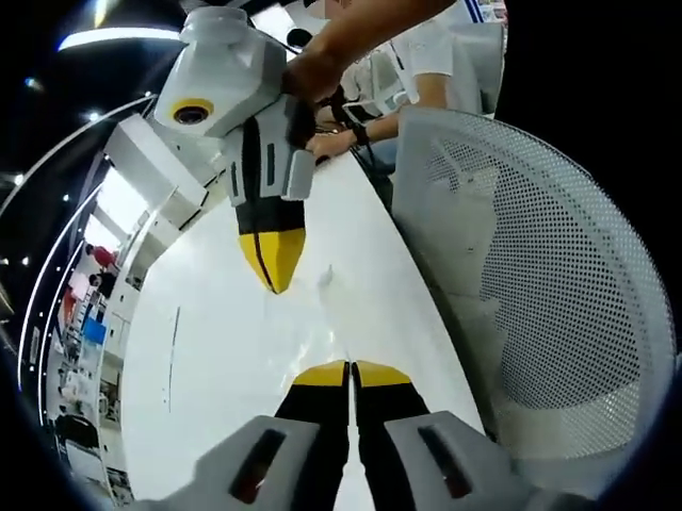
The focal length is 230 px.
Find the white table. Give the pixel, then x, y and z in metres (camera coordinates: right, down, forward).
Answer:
[234,351], at (-0.191, 0.163, 0.326)

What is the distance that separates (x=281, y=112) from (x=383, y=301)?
9.08 inches

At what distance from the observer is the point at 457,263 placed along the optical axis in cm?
24.1

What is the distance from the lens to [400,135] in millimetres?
265

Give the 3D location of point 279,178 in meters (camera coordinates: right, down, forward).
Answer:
(-0.040, -0.046, 0.125)

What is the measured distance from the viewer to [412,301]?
10.03 inches

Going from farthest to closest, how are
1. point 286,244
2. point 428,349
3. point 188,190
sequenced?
point 188,190 → point 428,349 → point 286,244

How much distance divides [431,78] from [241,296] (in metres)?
0.72

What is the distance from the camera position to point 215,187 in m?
3.84

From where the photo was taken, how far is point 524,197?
13.9cm

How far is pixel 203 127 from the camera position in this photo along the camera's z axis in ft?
0.36

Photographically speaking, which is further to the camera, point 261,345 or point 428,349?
point 261,345

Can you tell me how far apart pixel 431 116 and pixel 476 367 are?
28.7 centimetres

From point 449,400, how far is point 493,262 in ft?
0.48

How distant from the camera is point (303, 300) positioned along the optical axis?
327 millimetres

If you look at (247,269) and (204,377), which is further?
(247,269)

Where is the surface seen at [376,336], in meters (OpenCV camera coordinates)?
(0.035, 0.094, 0.250)

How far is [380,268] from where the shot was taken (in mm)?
301

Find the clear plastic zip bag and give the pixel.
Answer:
(320, 343)
